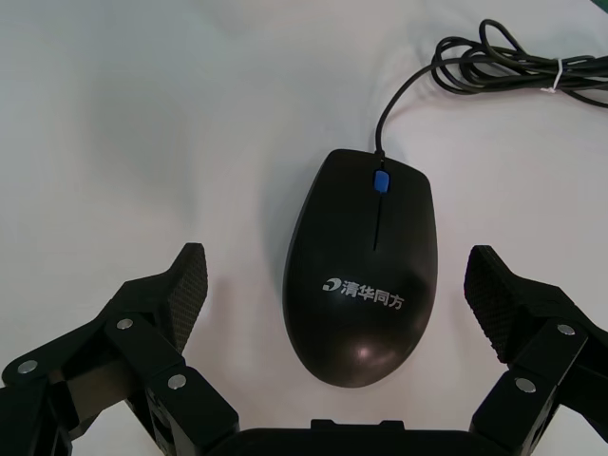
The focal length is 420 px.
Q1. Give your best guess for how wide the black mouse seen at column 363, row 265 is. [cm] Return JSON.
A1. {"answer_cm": 6.1}

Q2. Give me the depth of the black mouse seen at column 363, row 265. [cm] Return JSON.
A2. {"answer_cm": 16.3}

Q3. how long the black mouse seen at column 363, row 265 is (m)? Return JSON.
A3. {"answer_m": 0.107}

